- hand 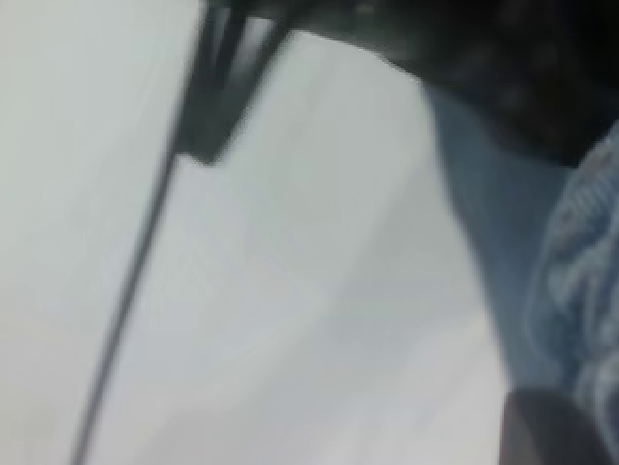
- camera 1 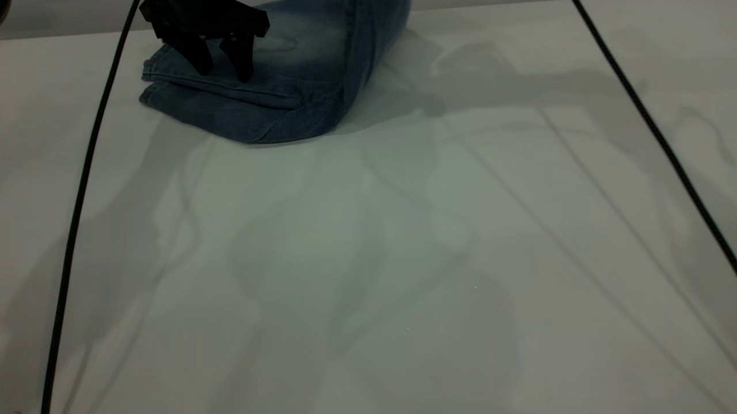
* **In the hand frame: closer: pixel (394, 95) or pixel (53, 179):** pixel (394, 95)
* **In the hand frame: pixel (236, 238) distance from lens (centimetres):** 54.3
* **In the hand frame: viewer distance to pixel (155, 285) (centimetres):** 58.2
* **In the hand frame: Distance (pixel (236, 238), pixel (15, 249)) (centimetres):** 21.3
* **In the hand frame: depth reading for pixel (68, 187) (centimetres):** 67.0
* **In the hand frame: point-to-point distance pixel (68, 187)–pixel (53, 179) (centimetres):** 2.1
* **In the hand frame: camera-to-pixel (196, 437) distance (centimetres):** 52.9
